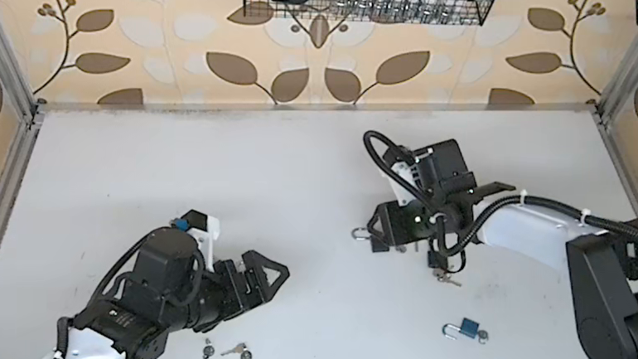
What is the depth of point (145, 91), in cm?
124.7
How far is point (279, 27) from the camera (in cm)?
112.6
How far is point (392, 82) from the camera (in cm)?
121.9
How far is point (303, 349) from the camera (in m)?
0.92
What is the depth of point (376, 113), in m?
1.23
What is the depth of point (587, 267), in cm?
53.4
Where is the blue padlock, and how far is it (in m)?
(465, 329), 0.929 m
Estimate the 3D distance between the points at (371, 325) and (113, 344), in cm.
45.1
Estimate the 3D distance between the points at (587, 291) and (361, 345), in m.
0.43
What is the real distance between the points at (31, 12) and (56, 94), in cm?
20.0
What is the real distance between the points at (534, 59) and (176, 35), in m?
0.68
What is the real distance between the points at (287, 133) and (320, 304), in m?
0.39
